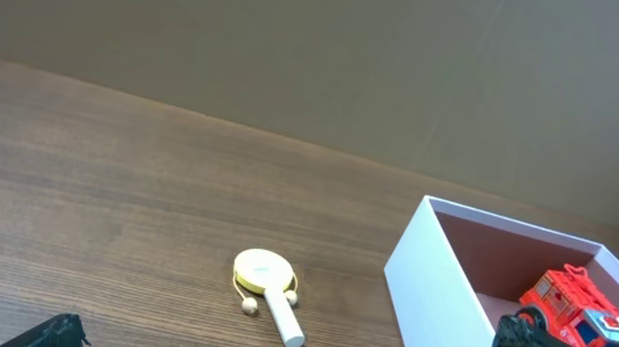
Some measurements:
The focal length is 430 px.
camera-to-surface at column 329, row 21 distance: 0.543 metres
depth to the surface at column 249, row 142: 0.563 metres
less depth (the surface at column 13, row 97 vs the surface at column 172, row 254): the surface at column 172, row 254
